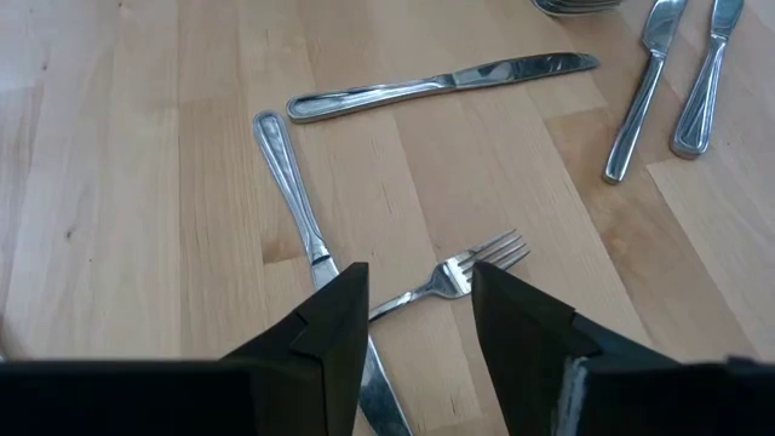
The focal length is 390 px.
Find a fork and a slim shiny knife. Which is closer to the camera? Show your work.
Fork: pixel (501, 252), depth ~ 21.8 cm
Slim shiny knife: pixel (316, 107), depth ~ 25.9 cm
Depths: 21.8 < 25.9
Closer to the camera: fork
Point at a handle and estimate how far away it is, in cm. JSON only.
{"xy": [625, 141], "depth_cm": 24.3}
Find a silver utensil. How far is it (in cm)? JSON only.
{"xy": [695, 125], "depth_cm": 24.6}
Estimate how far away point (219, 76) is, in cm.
27.7
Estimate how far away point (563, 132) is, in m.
0.250
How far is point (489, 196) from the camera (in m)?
0.232
